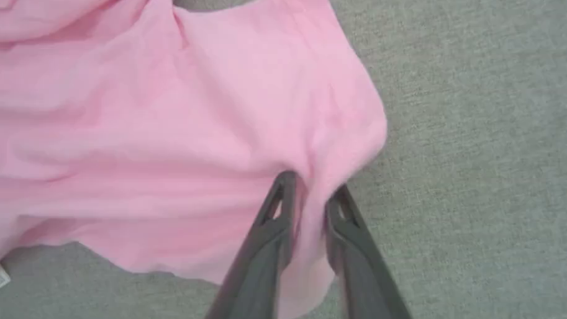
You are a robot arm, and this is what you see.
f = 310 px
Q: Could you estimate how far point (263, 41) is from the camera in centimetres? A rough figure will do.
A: 14 cm.
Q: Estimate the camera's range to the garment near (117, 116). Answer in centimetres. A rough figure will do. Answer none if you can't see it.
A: 16 cm.
